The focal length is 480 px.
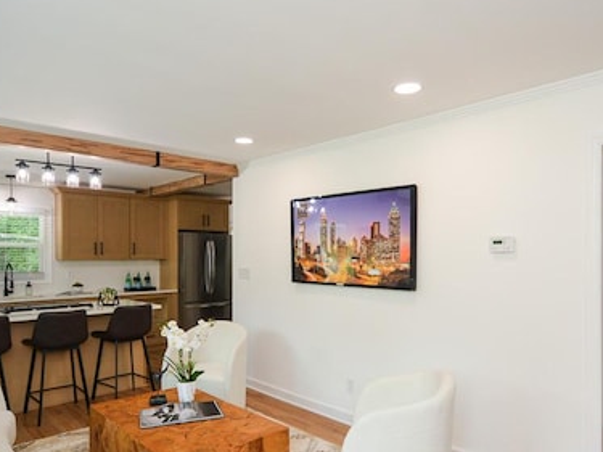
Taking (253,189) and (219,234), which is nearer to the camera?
(253,189)

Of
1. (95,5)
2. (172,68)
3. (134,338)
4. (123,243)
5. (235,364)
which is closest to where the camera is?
(95,5)

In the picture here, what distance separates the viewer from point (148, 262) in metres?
7.30

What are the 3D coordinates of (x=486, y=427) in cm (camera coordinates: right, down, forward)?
(124, 134, 307)

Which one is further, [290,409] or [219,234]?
[219,234]

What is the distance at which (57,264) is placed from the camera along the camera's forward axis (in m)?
6.47

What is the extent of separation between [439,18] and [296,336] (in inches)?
126

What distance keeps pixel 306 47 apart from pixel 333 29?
8.6 inches

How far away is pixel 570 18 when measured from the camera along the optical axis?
2080 mm

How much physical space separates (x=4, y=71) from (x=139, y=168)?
8.91 ft

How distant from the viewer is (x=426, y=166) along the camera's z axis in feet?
11.6

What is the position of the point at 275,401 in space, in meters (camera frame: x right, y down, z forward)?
(-0.25, 1.74, 4.60)

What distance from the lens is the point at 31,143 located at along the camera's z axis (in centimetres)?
387

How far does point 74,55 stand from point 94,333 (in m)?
2.96

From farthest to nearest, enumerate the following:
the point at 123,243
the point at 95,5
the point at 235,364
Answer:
the point at 123,243 > the point at 235,364 > the point at 95,5

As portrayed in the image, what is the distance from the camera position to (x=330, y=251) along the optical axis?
13.6ft

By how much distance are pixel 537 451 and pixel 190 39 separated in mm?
3016

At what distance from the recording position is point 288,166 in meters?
4.71

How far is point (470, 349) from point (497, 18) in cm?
205

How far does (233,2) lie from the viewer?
198 centimetres

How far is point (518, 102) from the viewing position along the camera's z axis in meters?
3.02

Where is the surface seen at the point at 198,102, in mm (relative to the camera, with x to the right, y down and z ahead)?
(-670, -797, 3225)
